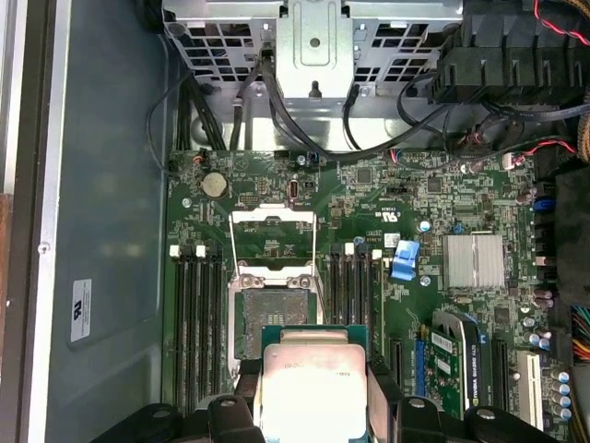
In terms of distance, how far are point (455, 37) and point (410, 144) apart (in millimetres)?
94

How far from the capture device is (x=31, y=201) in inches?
5.90

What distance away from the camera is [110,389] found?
0.216 m

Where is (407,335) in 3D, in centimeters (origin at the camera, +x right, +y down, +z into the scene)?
(9.1, 8.8, 29.1)

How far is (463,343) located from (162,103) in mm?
278

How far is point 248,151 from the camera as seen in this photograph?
30.5 cm

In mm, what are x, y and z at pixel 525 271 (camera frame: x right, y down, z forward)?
(189, 38, 294)

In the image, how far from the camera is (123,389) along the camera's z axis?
0.764 feet

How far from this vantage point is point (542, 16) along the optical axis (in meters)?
0.229

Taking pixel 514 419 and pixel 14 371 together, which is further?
pixel 14 371

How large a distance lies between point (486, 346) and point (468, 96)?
0.191 metres

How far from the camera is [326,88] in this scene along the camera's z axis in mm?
225

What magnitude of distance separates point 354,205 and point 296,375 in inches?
7.10

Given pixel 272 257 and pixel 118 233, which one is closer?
pixel 118 233

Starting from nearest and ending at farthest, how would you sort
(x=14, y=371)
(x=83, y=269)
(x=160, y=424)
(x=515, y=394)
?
(x=160, y=424), (x=14, y=371), (x=83, y=269), (x=515, y=394)

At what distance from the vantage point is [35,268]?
0.485ft

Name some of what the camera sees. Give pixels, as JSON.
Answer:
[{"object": "cover", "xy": [273, 215]}]

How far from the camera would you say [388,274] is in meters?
0.295
